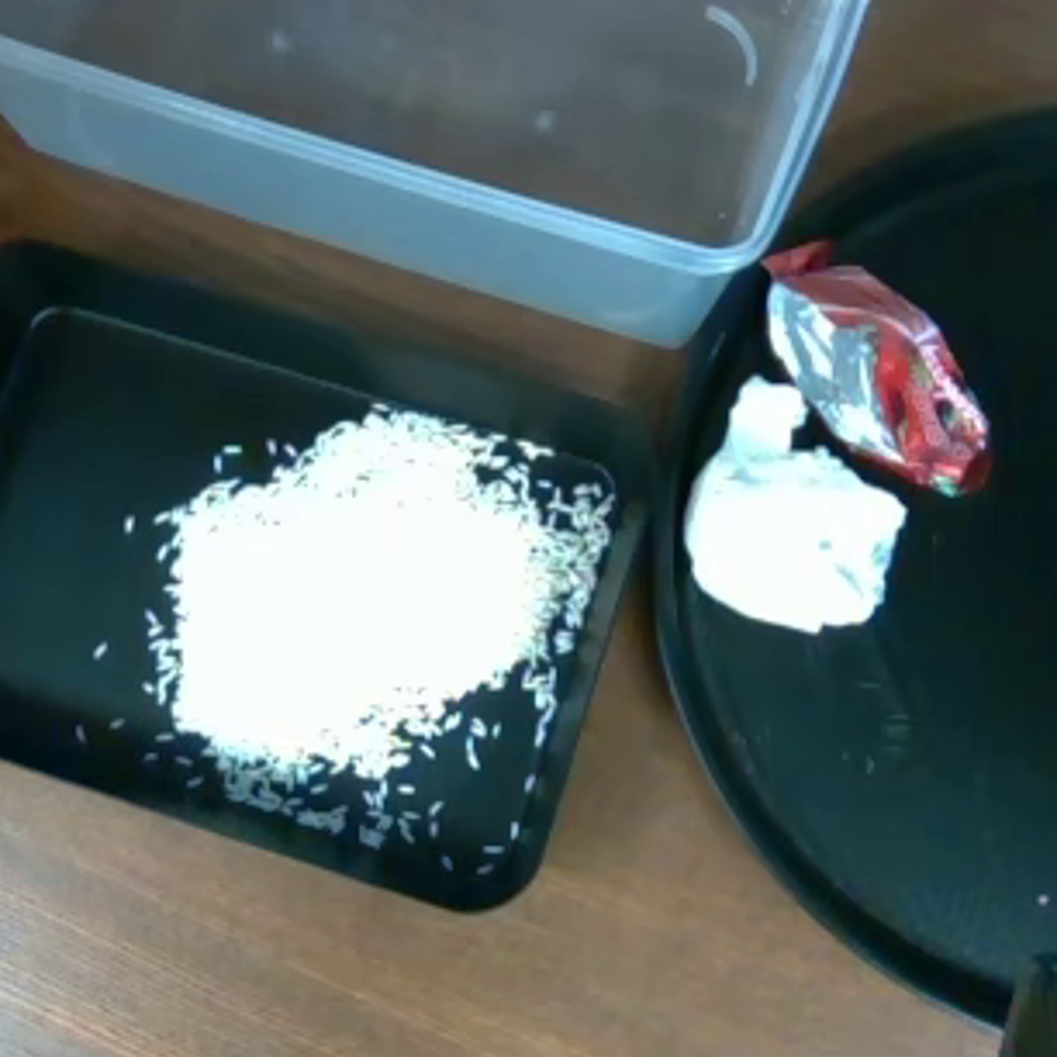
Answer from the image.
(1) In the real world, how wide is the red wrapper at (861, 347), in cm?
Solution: 5.0 cm
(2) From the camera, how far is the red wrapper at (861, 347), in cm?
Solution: 40.7 cm
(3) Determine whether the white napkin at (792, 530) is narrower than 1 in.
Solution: no
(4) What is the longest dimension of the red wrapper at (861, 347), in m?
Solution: 0.113 m
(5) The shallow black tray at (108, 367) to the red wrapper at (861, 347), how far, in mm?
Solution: 290 mm
